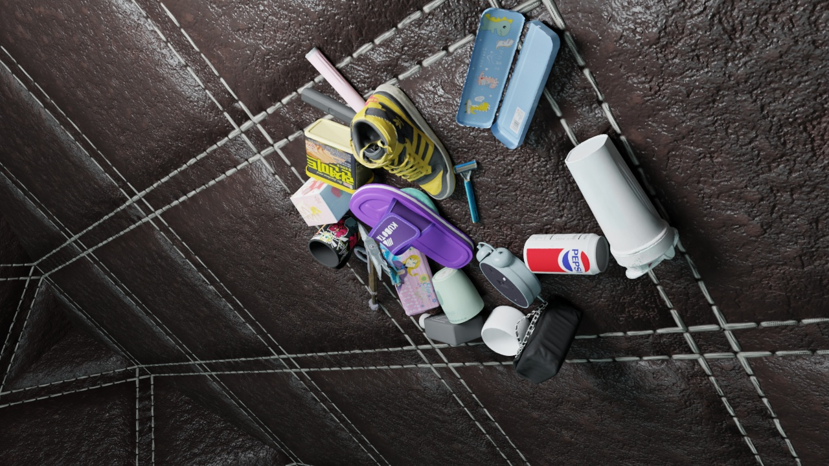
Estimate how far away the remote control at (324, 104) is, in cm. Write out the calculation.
Edge pixels: (302, 91), (353, 118)
Real span parallel to the image plane ≈ 11.0 cm
Span in pixels = √((353 − 302)² + (118 − 91)²) = 58 px
Focal length ≈ 590 px
Distance = focal length × real span / span in pixels = 590 × 11.0 / 58 = 111.9 cm
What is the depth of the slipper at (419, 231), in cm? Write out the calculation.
Edge pixels: (357, 189), (462, 267)
Real span parallel to the image plane ≈ 25.3 cm
Span in pixels = √((462 − 357)² + (267 − 189)²) = 131 px
Distance = focal length × real span / span in pixels = 590 × 25.3 / 131 = 113.9 cm
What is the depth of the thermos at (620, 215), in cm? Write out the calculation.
Edge pixels: (576, 145), (658, 264)
Real span parallel to the image plane ≈ 22.0 cm
Span in pixels = √((658 − 576)² + (264 − 145)²) = 145 px
Distance = focal length × real span / span in pixels = 590 × 22.0 / 145 = 89.5 cm
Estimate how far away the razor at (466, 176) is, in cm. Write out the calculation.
Edge pixels: (458, 164), (478, 222)
Real span parallel to the image plane ≈ 11.4 cm
Span in pixels = √((478 − 458)² + (222 − 164)²) = 61 px
Distance = focal length × real span / span in pixels = 590 × 11.4 / 61 = 110.3 cm
